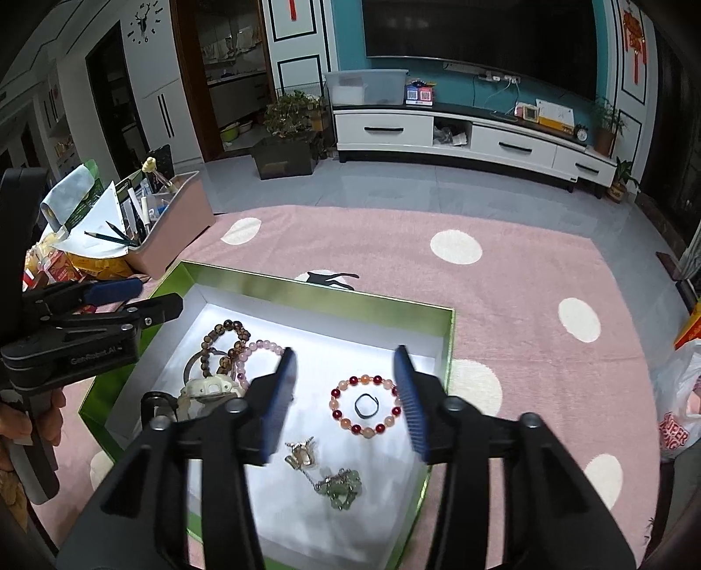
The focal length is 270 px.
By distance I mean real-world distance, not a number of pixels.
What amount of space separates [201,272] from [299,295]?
119 millimetres

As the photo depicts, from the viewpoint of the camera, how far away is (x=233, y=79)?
225.0cm

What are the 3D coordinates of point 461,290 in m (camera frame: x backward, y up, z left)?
(-0.287, -0.006, -0.130)

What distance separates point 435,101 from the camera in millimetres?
1450

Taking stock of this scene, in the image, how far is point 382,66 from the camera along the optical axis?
135.4 centimetres

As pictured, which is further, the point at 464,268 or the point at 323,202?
the point at 323,202

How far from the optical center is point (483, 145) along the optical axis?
4.351 feet

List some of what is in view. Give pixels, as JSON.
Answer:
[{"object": "plastic bag", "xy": [677, 404]}, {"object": "green pendant chain", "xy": [338, 482]}, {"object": "pink bead bracelet", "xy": [263, 351]}, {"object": "small dark ring", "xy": [366, 404]}]

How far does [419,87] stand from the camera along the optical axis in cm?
126.0

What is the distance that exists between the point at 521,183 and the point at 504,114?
19.05 inches

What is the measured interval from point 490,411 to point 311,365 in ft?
0.551

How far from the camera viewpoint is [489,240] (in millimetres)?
341

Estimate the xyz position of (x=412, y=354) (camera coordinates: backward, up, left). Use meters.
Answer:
(-0.236, -0.064, -0.060)

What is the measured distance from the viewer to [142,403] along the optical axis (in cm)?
18.5

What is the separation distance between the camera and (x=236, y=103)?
248.0cm

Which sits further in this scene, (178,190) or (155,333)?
(178,190)

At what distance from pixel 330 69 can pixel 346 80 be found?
34.0 cm

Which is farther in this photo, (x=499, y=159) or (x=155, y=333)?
(x=499, y=159)
